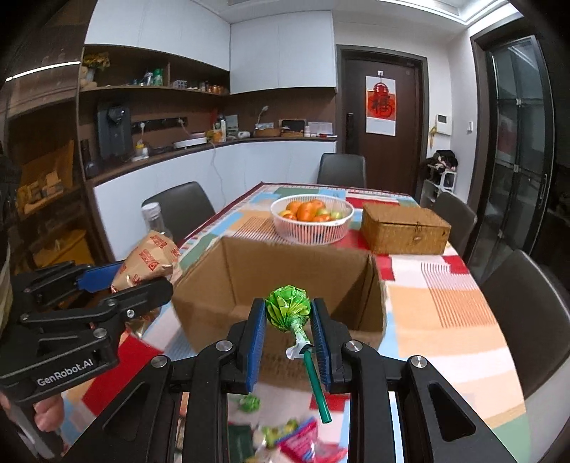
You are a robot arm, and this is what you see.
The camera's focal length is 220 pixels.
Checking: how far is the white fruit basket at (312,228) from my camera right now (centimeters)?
approx. 57.5 cm
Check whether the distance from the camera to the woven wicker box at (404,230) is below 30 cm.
no
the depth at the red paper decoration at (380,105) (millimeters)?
approx. 1864 mm
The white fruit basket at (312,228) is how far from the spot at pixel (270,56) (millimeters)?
approx. 1932 mm
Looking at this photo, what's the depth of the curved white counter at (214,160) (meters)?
approx. 1.559 m
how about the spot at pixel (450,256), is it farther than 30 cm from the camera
yes
